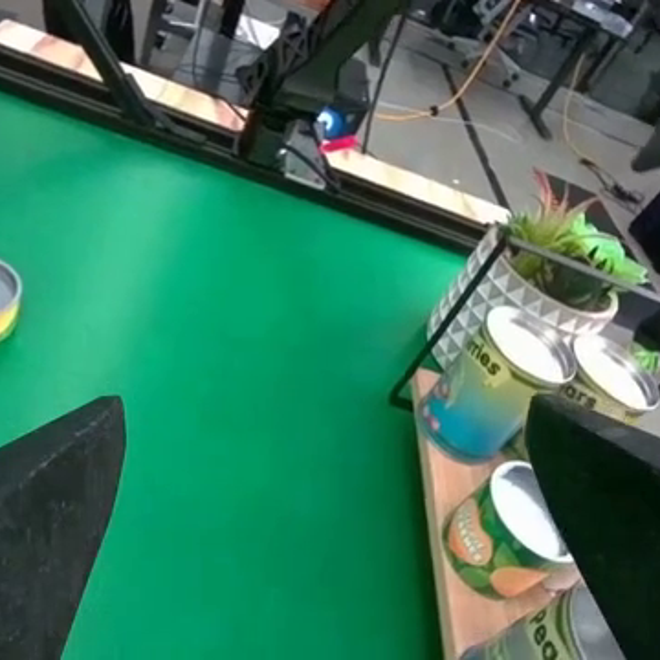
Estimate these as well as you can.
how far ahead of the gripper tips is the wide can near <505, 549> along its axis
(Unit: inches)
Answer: Approximately 7.0 inches.
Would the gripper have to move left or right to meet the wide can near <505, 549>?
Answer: Right, that's it.
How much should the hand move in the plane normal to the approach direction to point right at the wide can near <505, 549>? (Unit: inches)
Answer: It's 4.5 inches to the right and 7.1 inches down in the gripper's frame.
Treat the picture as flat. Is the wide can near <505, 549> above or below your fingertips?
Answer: In the picture, the wide can near <505, 549> is below the fingertips.
